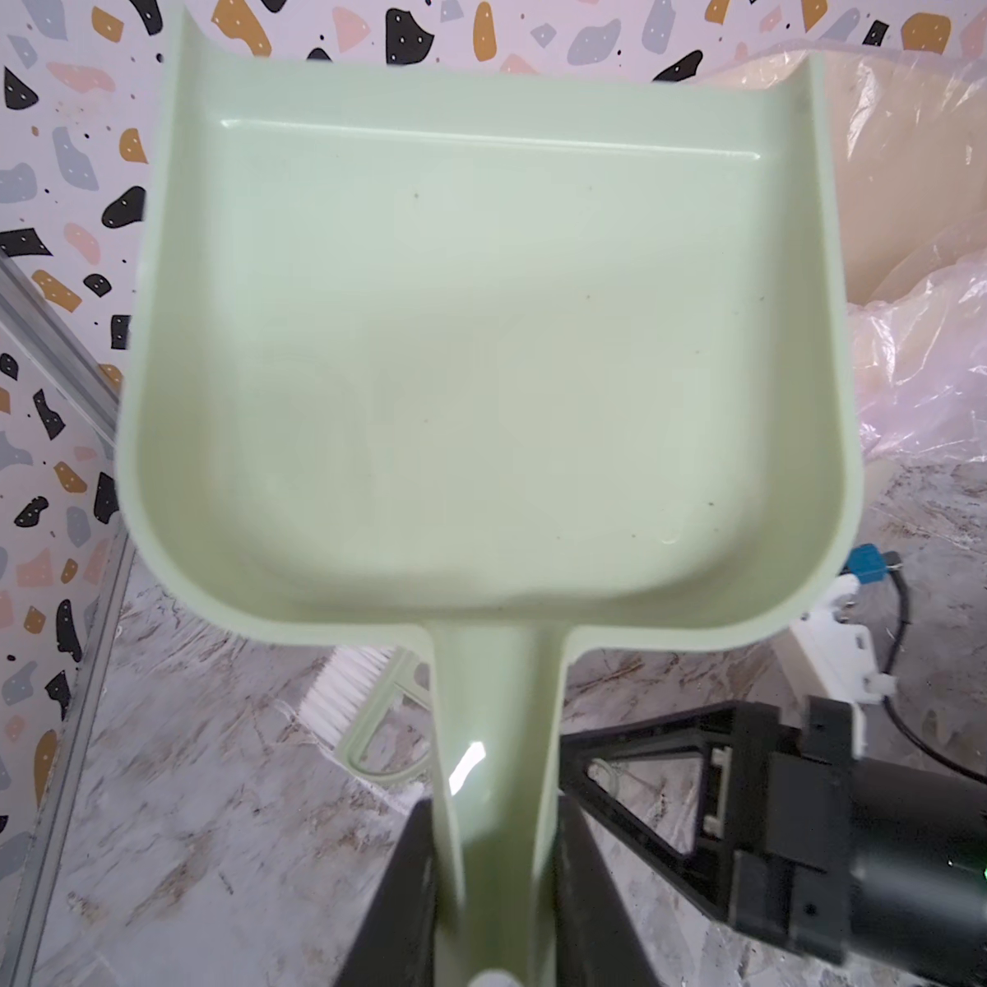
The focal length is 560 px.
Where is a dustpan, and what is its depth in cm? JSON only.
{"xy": [479, 342], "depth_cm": 11.7}
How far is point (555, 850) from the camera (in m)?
0.076
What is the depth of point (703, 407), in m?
0.116
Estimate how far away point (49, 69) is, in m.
0.416
